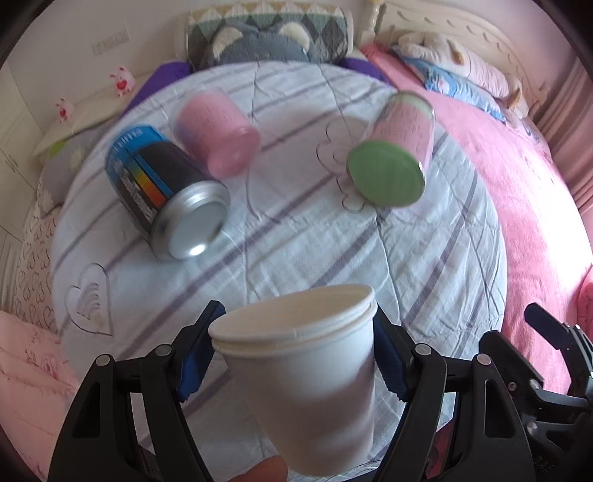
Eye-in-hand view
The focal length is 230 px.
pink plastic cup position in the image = (219, 137)
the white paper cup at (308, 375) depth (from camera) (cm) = 6.4
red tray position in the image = Not in the image.
